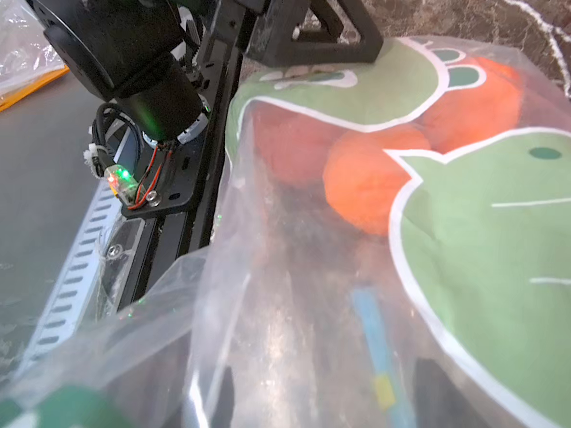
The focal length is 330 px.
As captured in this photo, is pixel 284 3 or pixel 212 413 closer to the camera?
pixel 212 413

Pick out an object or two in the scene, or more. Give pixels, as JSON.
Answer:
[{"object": "blue zip strip", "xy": [372, 332]}]

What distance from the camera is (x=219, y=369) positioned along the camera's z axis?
17.4 cm

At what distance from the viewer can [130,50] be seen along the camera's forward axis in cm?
24.5

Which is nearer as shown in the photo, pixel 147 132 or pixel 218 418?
pixel 218 418

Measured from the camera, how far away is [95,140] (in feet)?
1.114

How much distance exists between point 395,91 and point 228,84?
0.243m

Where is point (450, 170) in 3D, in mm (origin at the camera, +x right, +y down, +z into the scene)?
(76, -19, 140)

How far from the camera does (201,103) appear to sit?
330 mm

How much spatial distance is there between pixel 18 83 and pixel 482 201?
62.2 centimetres

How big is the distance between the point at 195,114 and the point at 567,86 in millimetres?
318

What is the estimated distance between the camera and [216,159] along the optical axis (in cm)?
31.3

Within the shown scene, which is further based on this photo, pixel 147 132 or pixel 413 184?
pixel 147 132

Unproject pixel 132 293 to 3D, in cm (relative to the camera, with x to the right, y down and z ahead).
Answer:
(-11.2, 5.5, 26.0)

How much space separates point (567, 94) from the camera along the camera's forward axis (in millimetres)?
221

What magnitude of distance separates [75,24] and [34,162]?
246 millimetres

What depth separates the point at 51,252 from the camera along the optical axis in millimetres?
313

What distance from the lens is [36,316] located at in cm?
28.0
